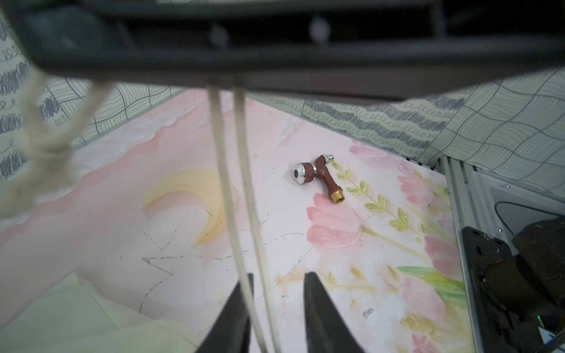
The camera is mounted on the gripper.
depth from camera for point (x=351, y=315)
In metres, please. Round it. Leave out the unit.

0.26

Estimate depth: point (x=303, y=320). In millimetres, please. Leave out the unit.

66

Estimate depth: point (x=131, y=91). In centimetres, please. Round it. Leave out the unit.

48

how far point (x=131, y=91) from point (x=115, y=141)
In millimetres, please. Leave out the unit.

135

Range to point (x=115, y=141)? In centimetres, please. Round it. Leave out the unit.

42

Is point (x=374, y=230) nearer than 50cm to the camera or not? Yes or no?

Yes.

